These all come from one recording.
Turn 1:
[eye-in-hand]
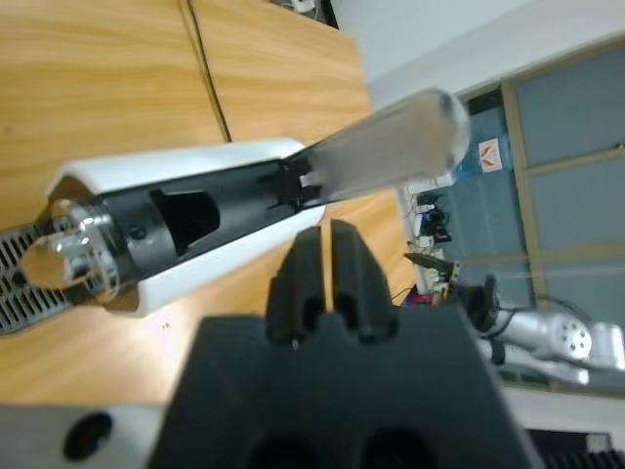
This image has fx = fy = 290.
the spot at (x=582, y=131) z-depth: 190 centimeters
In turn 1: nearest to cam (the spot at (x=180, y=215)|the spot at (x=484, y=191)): the spot at (x=180, y=215)
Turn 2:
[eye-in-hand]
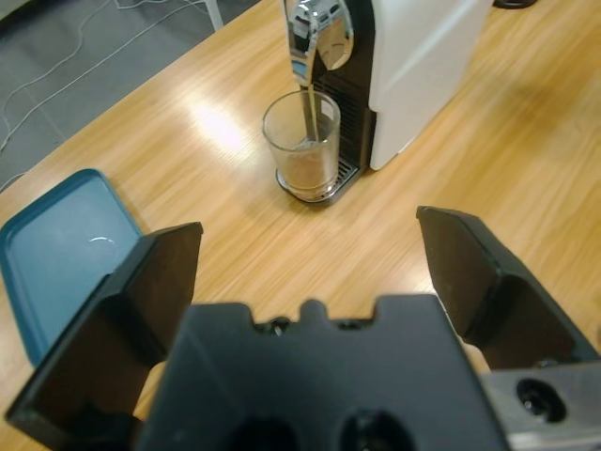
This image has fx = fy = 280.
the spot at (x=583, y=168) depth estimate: 32 centimeters
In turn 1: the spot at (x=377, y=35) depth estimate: 181 centimeters
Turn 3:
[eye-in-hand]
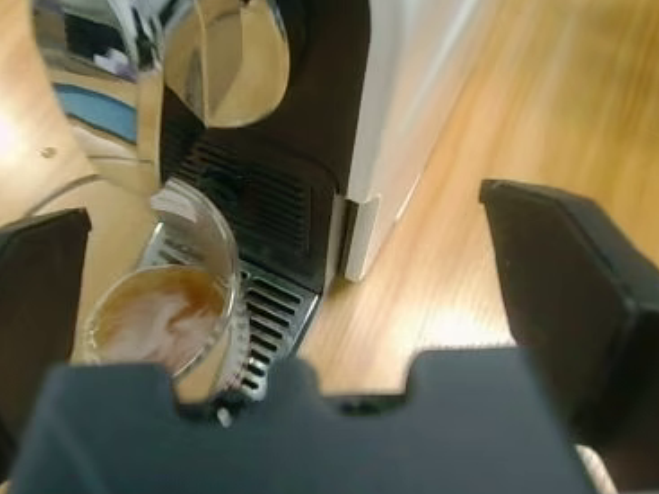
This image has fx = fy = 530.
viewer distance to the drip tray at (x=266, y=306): 23 centimeters
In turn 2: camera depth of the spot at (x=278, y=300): 30 centimeters
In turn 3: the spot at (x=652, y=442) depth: 8 centimeters
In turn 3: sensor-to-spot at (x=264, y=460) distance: 5 centimeters
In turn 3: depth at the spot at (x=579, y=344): 9 centimeters
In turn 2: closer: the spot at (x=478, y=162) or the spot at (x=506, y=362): the spot at (x=506, y=362)
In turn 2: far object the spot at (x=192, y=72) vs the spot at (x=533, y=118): the spot at (x=192, y=72)
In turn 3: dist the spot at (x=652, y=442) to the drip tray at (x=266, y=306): 17 centimeters
